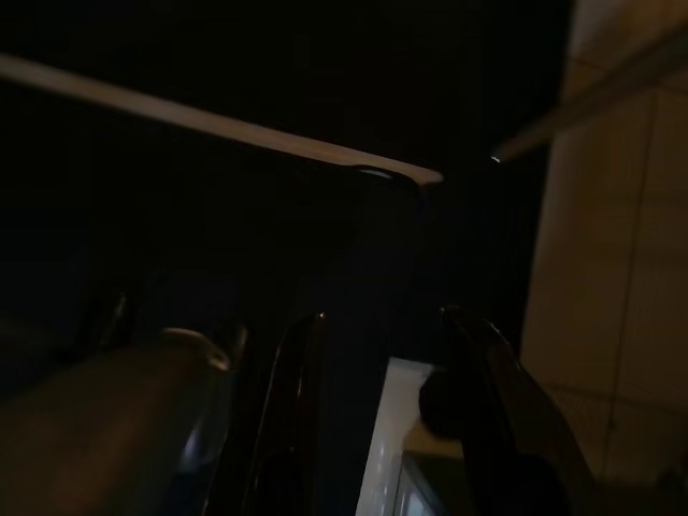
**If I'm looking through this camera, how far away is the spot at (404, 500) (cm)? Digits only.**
63.0

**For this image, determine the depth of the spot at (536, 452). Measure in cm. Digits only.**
6.5

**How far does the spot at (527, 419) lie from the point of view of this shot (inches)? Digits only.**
2.7

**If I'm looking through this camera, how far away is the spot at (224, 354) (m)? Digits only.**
0.413

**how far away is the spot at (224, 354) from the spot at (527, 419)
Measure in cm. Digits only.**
37.9

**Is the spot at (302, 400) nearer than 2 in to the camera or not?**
No.

